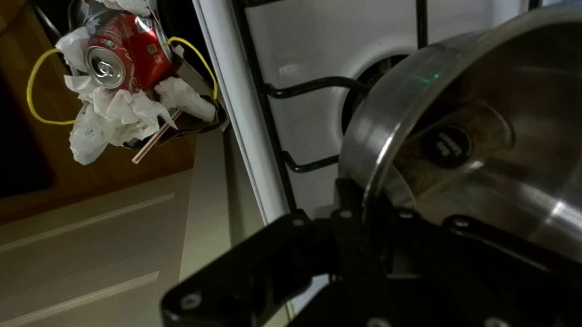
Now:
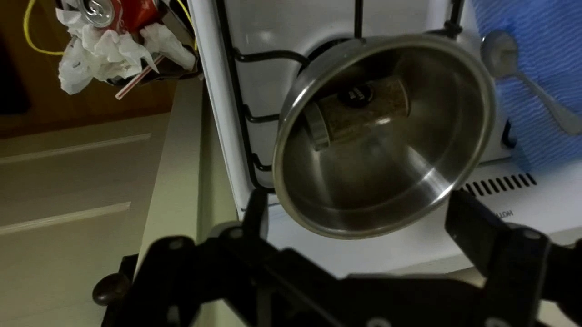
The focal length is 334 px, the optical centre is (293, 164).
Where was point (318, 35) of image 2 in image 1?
[364, 56]
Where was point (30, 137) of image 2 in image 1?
[56, 211]
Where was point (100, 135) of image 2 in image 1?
[123, 200]
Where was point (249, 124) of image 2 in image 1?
[292, 173]
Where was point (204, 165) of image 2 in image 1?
[234, 223]
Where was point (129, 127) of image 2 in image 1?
[152, 188]
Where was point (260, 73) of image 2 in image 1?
[299, 110]
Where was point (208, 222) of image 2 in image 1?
hidden
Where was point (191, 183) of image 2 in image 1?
[222, 245]
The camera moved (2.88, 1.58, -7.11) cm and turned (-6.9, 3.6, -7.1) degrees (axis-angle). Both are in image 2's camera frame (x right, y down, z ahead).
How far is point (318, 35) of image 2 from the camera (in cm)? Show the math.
Same point in image 1: (364, 56)
Lens distortion: small
Corrected for the turn = (364, 56) rotated by (6.9, -3.6, 7.1) degrees = (361, 20)
Shift in x = 361 - 318 = 43 px
Pixels from centre = 361 - 293 = 68 px
Depth = (focal length * move right - pixels from centre * move ahead) / shift = (334 * 2.88 - 68 * (-7.11)) / 43 = (961.92 - (-483.48)) / 43 = 1445.4 / 43 = 33.6 cm
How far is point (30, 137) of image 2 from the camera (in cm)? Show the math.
Same point in image 1: (56, 211)
Lens distortion: small
Corrected for the turn = (56, 211) rotated by (6.9, -3.6, 7.1) degrees = (22, 140)
Shift in x = 22 - 30 = -8 px, too small to triangulate
Depth ≈ 120.5 cm
